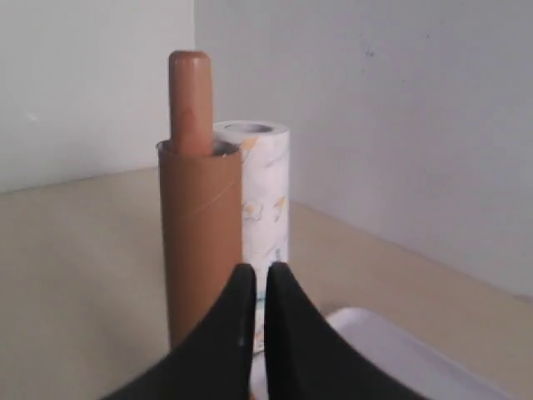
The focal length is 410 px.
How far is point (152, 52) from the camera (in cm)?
100.4
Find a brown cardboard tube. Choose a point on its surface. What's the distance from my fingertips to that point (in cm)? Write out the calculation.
Where the fingertips would meet: pixel (263, 291), depth ≈ 12.0 cm
Brown cardboard tube: pixel (199, 242), depth ≈ 24.0 cm
Forward = object depth - fingertip depth = 24.0 - 12.0 = 12.0 cm
Right of the fingertips ≈ -3.8 cm
Down from the fingertips ≈ 0.3 cm
Total distance = √(forward² + right² + down²) = √(12.0² + (-3.8)² + 0.3²) = 12.6 cm
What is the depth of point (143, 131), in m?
1.044
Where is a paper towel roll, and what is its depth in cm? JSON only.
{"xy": [265, 201], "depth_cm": 40.0}
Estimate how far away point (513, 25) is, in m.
0.520
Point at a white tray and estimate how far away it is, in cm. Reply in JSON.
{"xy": [399, 351], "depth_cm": 46.4}
